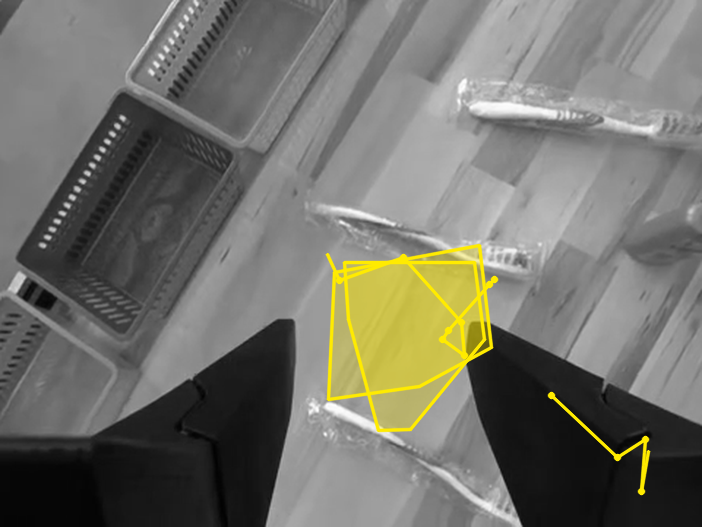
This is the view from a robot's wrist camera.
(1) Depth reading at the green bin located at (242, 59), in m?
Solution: approx. 0.39 m
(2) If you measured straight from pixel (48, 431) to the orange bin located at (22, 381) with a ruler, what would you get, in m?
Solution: approx. 0.05 m
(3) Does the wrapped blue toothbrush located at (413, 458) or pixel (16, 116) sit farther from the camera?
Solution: pixel (16, 116)
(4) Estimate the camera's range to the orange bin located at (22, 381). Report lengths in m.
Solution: approx. 0.37 m
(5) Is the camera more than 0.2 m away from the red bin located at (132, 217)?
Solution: yes
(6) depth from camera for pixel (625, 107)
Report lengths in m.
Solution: approx. 0.35 m
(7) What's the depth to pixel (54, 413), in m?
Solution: approx. 0.36 m
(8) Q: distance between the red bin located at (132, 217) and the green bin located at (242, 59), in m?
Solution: approx. 0.16 m
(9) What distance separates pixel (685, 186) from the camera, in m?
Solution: approx. 0.34 m
